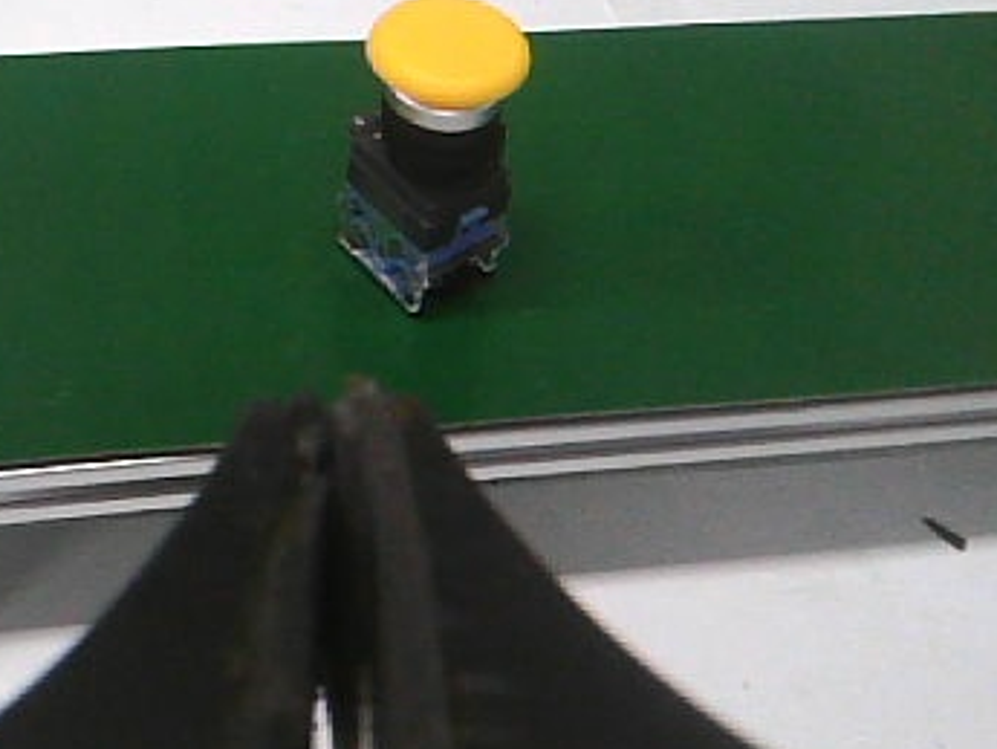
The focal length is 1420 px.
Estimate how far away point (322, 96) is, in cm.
43.0
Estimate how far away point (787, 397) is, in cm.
35.5
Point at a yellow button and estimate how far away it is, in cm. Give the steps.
Position in the image: (446, 50)
Edges: (368, 52), (530, 52)
Span in pixels = 530 - 368 = 162 px
True span: about 3.8 cm
Depth = focal length * true span / span in pixels = 1420 * 3.8 / 162 = 33.3 cm
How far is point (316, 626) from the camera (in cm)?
8.6
